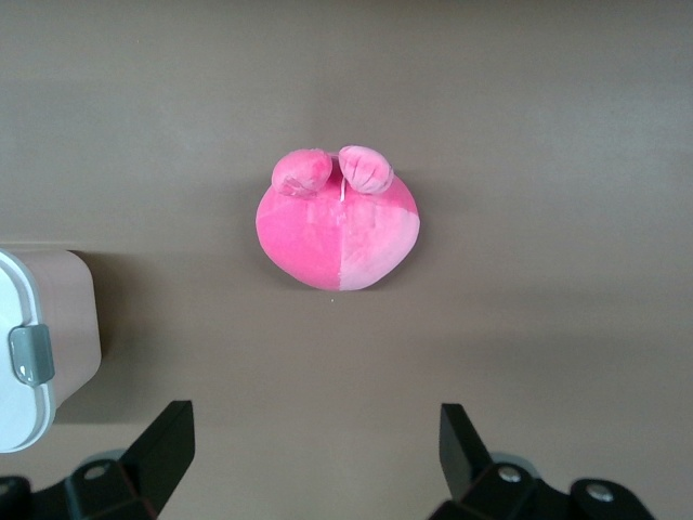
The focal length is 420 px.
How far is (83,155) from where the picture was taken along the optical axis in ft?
1.83

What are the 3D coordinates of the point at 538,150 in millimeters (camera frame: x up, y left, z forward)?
(143, -242, 533)

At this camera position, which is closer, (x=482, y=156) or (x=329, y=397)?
(x=482, y=156)

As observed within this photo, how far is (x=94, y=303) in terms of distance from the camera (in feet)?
1.93

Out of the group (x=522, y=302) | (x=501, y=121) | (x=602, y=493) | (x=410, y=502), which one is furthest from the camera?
(x=410, y=502)

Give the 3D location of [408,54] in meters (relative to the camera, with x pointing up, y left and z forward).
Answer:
(0.258, -0.074, 0.520)

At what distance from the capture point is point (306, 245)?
0.45 metres

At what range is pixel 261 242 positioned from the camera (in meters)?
0.50

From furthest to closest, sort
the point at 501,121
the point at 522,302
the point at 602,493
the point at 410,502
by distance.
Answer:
the point at 410,502 → the point at 522,302 → the point at 501,121 → the point at 602,493

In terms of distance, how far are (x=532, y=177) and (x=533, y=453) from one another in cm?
39.2

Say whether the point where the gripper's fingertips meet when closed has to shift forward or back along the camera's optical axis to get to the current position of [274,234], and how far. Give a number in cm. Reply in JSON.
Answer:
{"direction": "forward", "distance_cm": 30.8}

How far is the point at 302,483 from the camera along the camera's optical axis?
0.62 meters

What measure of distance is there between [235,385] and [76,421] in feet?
0.84

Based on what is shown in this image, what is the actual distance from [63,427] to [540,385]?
27.76 inches

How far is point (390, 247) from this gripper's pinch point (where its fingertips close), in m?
0.32

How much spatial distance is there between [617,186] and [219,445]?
660mm

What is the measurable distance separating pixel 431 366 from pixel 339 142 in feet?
1.08

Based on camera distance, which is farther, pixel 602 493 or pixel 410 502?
pixel 410 502

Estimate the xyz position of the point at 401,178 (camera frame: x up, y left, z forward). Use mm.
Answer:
(109, -68, 546)

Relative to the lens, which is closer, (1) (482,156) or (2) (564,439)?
(1) (482,156)

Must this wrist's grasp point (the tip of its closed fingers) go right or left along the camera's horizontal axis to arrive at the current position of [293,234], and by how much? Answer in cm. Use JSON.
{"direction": "left", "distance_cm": 4.9}

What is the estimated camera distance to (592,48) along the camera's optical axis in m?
0.51

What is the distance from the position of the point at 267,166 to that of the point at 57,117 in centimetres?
28.7

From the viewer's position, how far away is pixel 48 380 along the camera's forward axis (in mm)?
465

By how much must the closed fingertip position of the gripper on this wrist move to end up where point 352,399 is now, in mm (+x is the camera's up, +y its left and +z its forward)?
(-137, -15, 435)

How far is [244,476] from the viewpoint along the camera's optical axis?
626 millimetres

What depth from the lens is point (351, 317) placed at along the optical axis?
579mm
